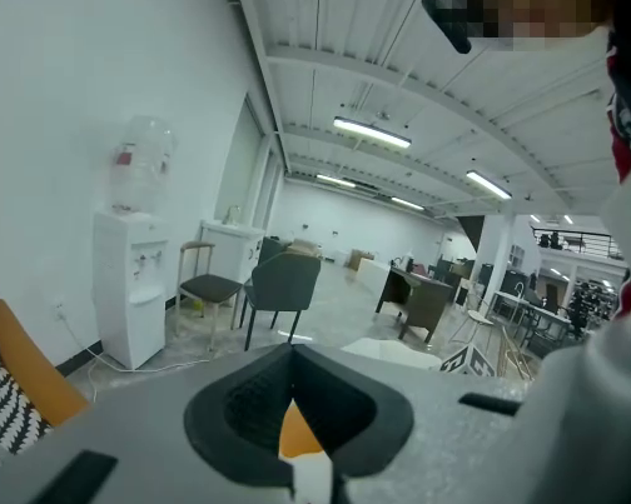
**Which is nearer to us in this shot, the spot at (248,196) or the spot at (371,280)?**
spot at (248,196)

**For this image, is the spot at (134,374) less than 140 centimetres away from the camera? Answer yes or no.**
yes

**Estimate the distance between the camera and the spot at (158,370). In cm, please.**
73

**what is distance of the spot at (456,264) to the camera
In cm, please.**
446

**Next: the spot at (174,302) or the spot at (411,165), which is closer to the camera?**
spot at (174,302)

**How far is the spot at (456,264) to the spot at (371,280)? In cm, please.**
257

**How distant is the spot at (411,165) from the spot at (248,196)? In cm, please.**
328

